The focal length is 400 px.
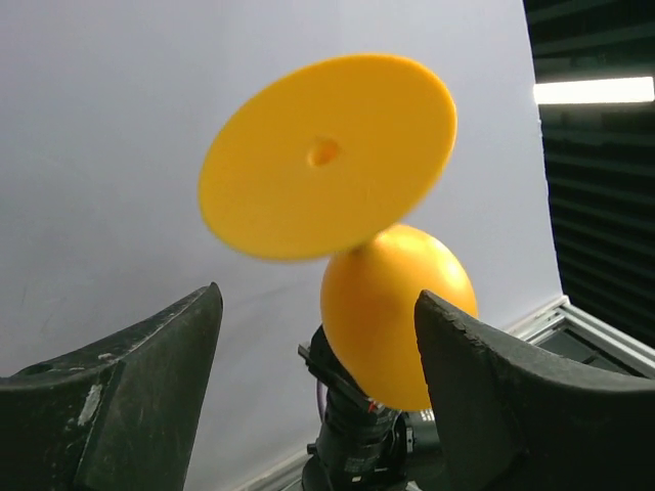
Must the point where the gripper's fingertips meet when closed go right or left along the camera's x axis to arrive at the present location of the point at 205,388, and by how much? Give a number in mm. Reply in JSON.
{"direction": "left", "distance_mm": 36}

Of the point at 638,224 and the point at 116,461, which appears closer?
the point at 116,461

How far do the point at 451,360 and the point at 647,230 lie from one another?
2.93 metres

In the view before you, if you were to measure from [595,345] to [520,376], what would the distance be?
79.5 cm

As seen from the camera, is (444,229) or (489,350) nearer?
(489,350)

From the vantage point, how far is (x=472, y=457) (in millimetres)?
92

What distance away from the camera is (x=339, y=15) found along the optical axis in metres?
0.48

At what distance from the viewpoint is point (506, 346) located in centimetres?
9.1

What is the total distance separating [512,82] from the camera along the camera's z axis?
0.57 m

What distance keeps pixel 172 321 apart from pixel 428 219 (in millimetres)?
548

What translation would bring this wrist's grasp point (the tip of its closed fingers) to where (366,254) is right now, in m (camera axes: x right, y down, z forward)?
(0.023, -0.016, 0.037)

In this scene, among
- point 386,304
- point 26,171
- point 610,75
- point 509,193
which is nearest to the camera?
point 386,304

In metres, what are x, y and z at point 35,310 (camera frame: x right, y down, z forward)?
(-0.370, 0.081, 0.515)

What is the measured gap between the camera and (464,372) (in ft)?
0.32

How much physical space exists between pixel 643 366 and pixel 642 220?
7.356 feet

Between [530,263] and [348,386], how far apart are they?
0.58 metres

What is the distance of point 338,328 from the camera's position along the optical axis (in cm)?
18.7

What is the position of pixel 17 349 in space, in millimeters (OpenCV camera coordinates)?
(-401, 134, 525)

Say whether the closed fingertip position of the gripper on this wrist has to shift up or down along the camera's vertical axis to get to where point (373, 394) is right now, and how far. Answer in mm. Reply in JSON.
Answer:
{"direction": "down", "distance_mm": 52}

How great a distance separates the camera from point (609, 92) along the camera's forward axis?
6.820 ft

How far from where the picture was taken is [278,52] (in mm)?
477

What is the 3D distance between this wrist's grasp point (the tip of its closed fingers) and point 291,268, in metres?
0.44

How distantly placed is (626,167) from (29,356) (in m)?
2.82

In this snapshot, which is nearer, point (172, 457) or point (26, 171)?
point (172, 457)

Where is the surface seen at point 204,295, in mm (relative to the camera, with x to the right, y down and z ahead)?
(-39, 16, 134)

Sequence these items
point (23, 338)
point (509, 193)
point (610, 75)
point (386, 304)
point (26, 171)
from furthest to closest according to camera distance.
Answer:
point (610, 75) > point (509, 193) > point (23, 338) > point (26, 171) > point (386, 304)

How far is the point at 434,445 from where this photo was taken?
0.34 meters
